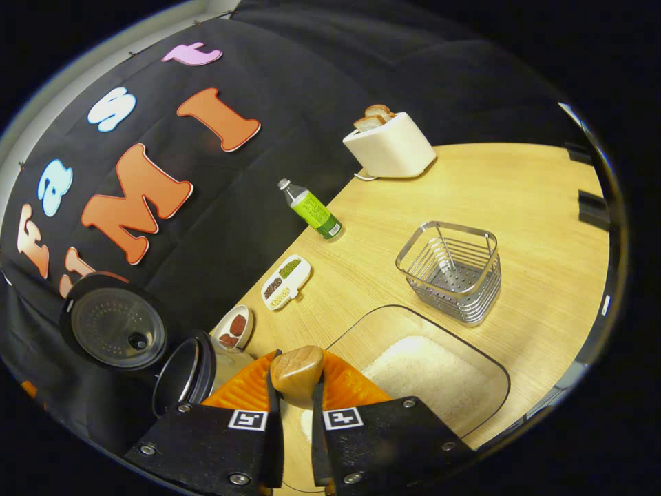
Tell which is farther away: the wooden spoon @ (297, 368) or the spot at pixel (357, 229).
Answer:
The spot at pixel (357, 229) is farther.
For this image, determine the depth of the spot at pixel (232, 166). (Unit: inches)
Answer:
Roughly 24.4 in.
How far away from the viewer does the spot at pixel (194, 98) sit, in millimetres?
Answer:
It's roughly 470 mm from the lens.
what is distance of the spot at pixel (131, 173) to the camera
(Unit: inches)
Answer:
It's about 17.7 in away.
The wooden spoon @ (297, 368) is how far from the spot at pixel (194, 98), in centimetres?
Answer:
It's about 87.2 cm.
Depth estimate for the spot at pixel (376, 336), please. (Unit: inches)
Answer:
11.2 in or so.
